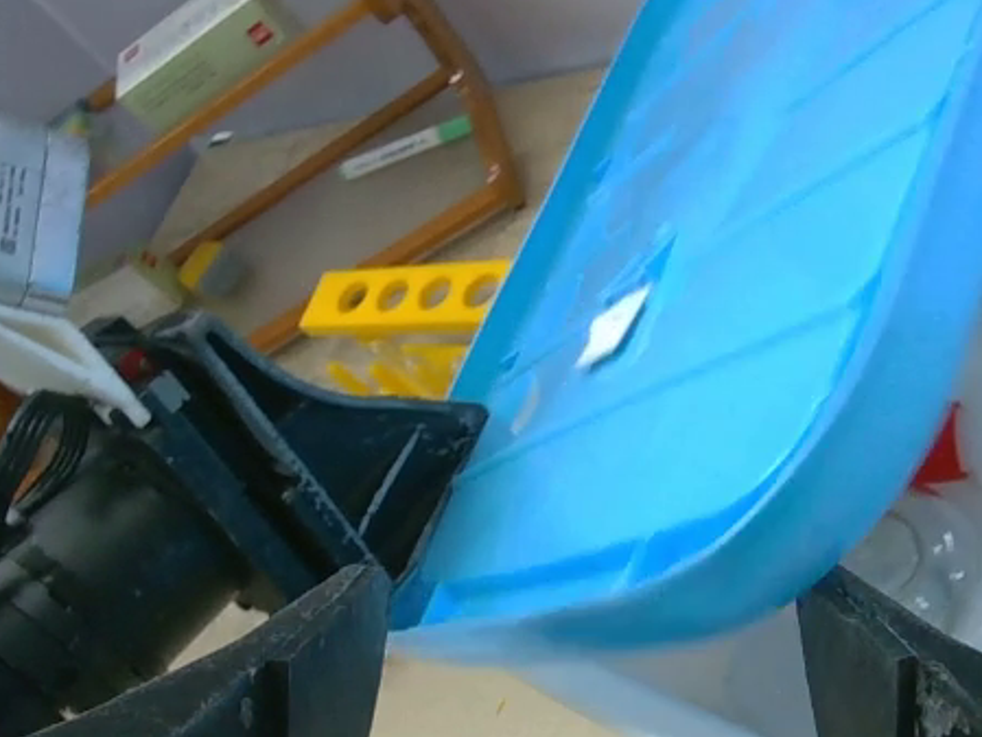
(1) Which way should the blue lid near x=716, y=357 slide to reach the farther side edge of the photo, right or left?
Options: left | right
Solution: left
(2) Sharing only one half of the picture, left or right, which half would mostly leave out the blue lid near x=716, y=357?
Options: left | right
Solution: left
